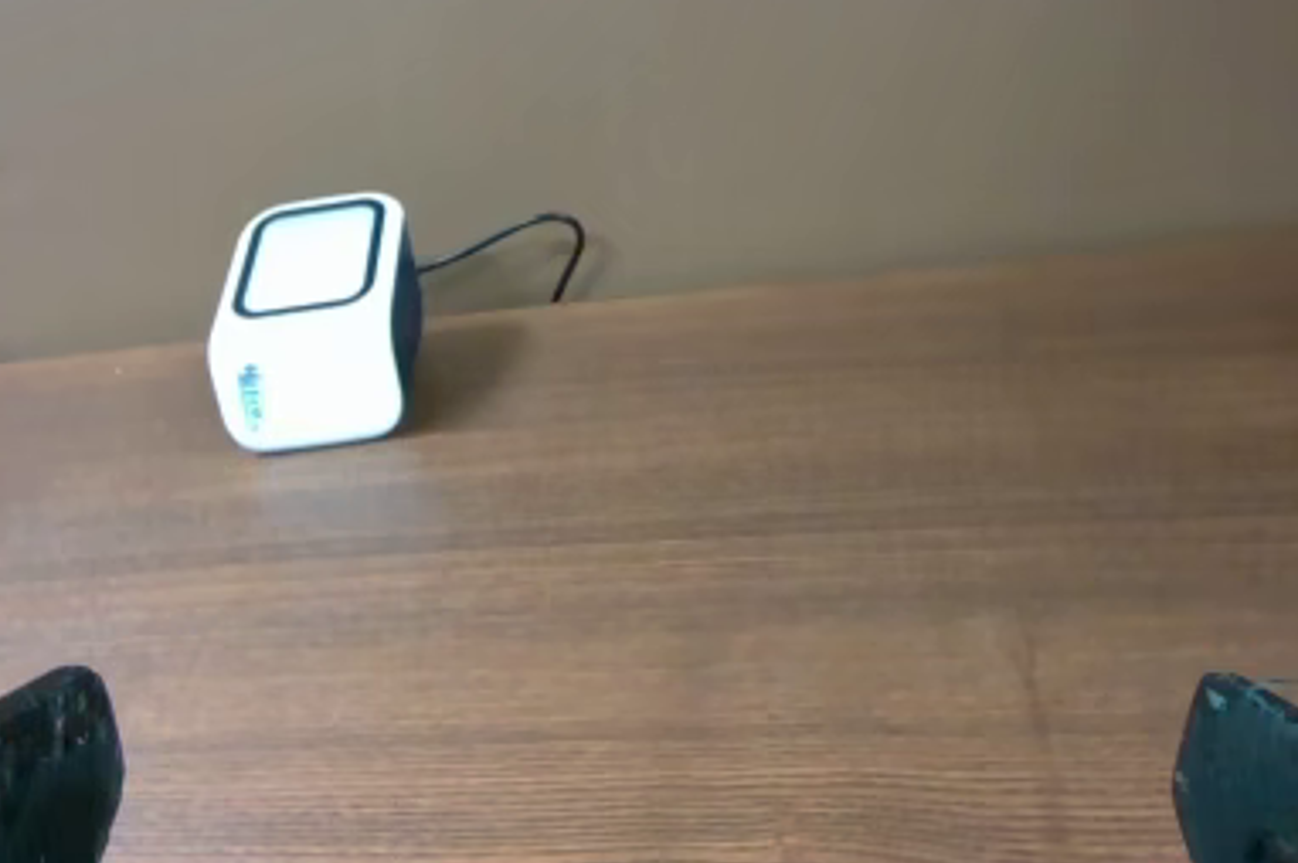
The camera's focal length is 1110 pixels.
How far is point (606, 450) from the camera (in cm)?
49.3
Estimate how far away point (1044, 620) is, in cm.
35.9
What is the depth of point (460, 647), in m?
0.388
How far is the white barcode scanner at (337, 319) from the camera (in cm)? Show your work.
Physical size ≈ 9.8 cm
Edges: (211, 336), (420, 309)
Size in the image = √((420 - 211)² + (336 - 309)²) = 211 px
Distance from the camera = focal length · physical size / size in the image = 1110 · 9.8 / 211 = 51.6 cm
